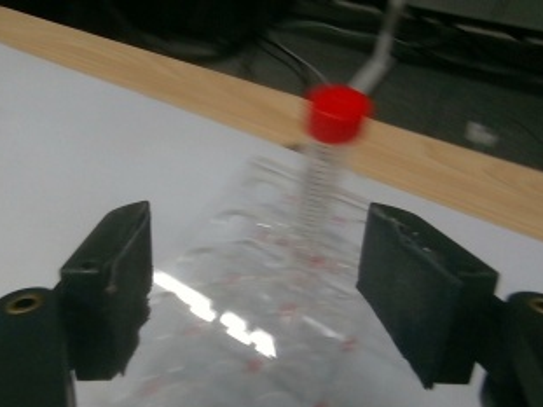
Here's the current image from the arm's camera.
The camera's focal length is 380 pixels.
Can you estimate how wide the red cap actually is in centimetres? Return JSON. -> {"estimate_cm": 1.8}
Compute the depth of the red cap in camera coordinates. Give it in centimetres. Return JSON. -> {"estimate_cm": 12.4}
